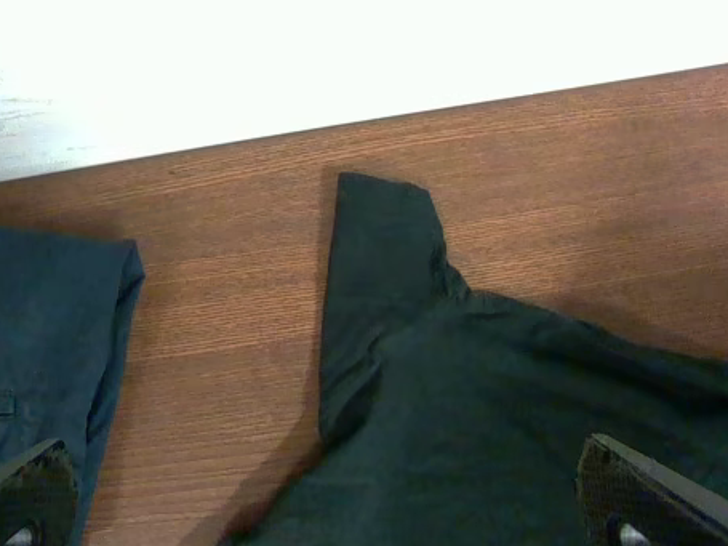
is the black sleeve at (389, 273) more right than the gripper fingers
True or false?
True

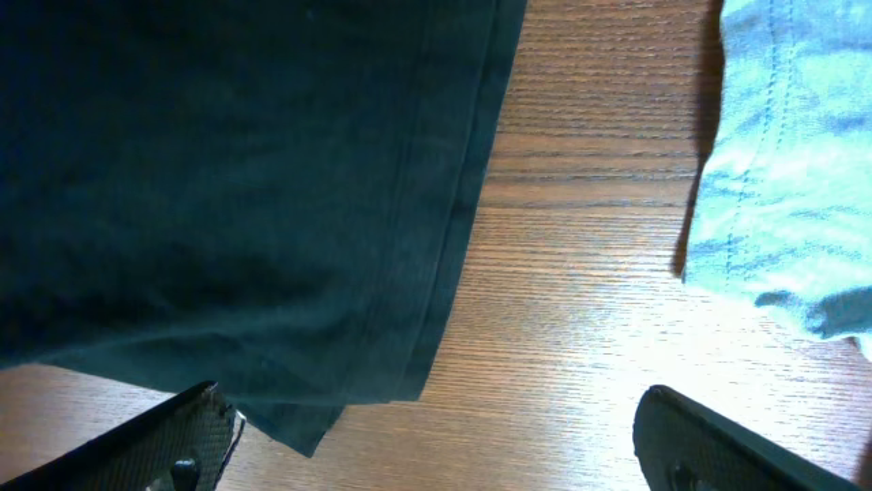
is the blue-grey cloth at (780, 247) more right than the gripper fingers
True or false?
True

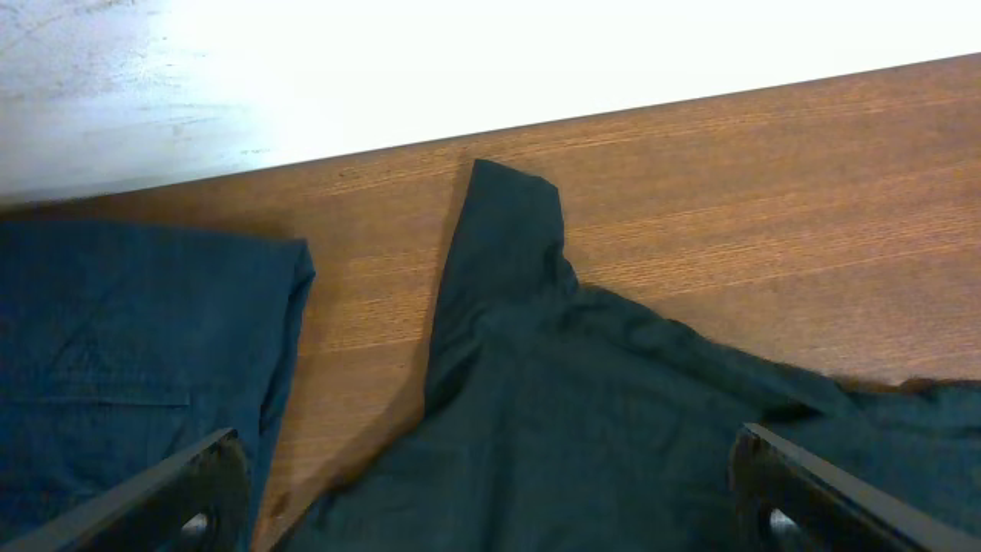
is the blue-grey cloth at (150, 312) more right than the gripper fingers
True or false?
False

